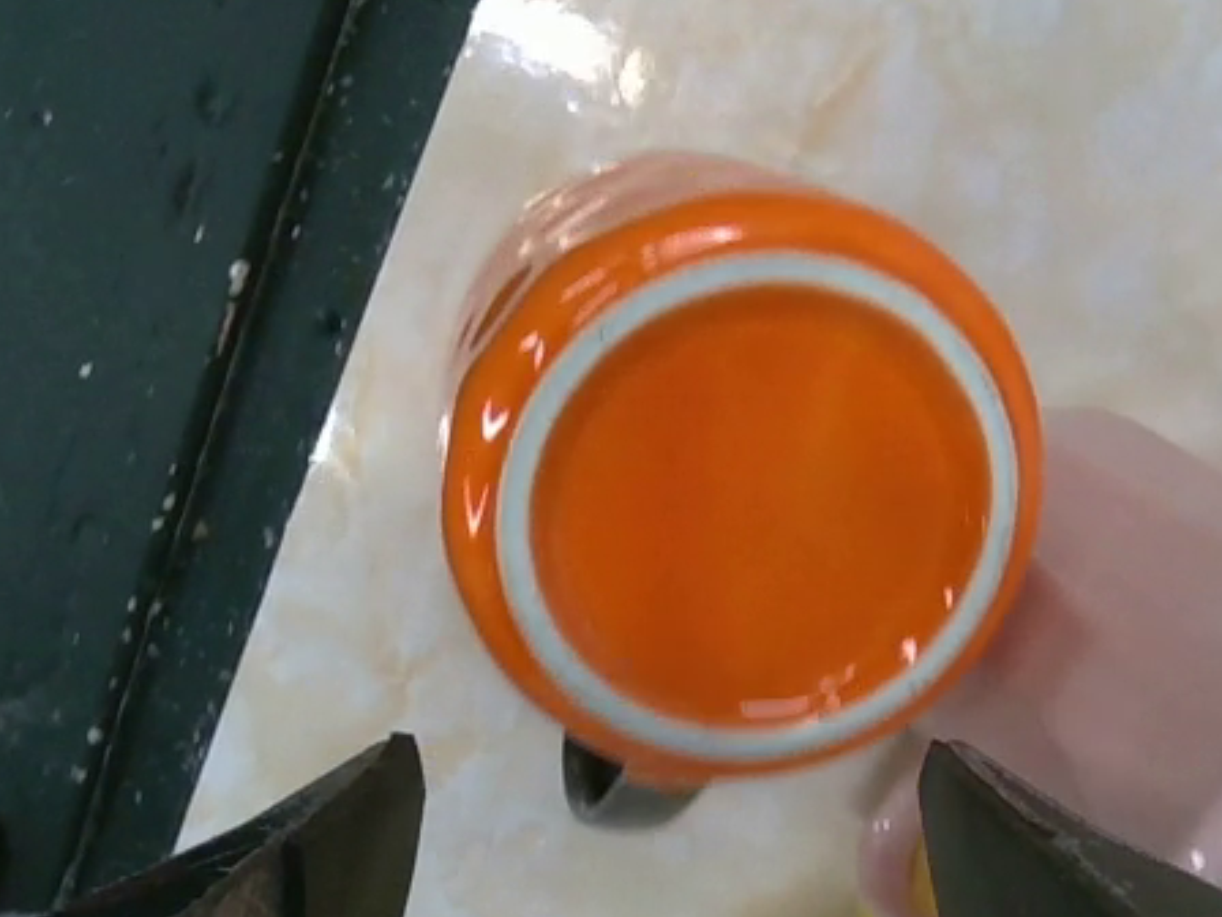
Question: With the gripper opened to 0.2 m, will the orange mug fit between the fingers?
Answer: Yes.

